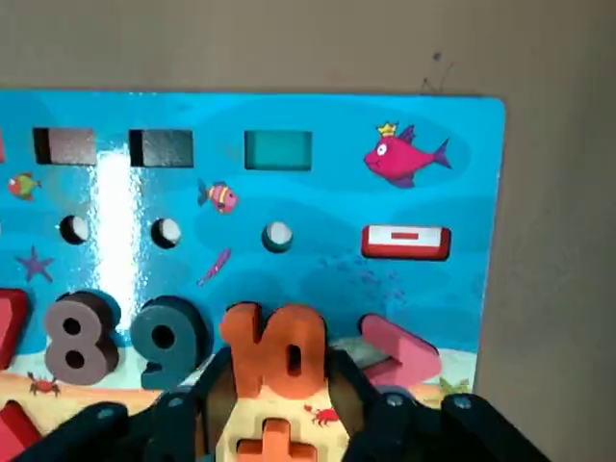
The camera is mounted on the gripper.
Operator: The flat wooden board at x=423, y=290, left or right of the fingertips, and how much in cm?
Robot: right 5.3 cm
Operator: In the camera on the hand, the flat wooden board at x=423, y=290 is how much up or down from the gripper center line in cm?
Robot: up 3.3 cm
